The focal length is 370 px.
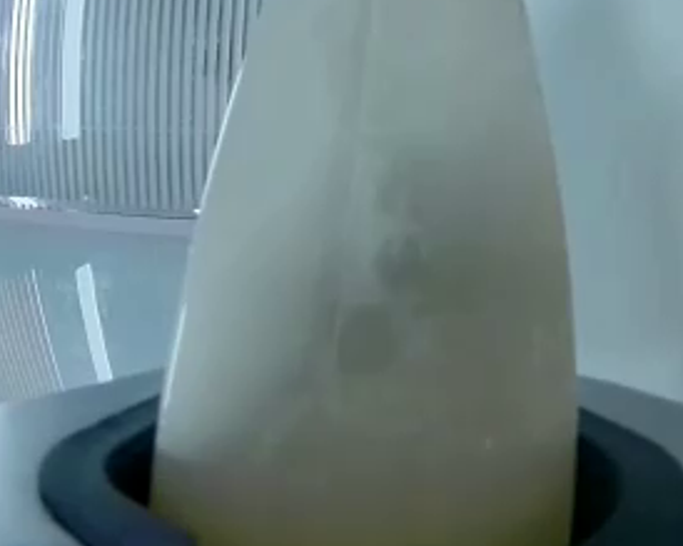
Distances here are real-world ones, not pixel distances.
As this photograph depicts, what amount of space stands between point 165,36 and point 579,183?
663 millimetres

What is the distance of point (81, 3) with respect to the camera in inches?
19.64

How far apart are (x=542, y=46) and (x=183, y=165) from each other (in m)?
0.597

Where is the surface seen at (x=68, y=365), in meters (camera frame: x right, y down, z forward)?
(-0.637, 0.246, 0.814)

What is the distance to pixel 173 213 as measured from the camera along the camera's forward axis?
663 millimetres

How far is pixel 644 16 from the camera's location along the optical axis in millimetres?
185

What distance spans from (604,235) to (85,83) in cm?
81.5

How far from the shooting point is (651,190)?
8.54 inches

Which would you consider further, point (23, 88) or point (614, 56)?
point (23, 88)

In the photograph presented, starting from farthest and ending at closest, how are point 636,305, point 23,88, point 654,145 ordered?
point 23,88 → point 636,305 → point 654,145

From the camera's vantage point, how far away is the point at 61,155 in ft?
2.032

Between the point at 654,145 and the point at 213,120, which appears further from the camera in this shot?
the point at 213,120

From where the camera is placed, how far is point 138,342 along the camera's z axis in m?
0.776

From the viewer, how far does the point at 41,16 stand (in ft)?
1.654

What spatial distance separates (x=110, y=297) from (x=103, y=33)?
20.28 inches

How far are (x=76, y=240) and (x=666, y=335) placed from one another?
0.893 meters

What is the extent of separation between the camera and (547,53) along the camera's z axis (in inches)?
12.64

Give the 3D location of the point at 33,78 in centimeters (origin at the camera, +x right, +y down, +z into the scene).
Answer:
(-61.2, -33.5, 55.5)

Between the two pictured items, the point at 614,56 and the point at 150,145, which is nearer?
the point at 614,56

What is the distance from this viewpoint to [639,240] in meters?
0.235

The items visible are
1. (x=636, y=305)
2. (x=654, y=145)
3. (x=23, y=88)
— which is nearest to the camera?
(x=654, y=145)

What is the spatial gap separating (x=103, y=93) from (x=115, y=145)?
100 millimetres

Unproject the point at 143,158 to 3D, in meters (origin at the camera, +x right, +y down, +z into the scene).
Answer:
(-0.365, -0.193, 0.623)
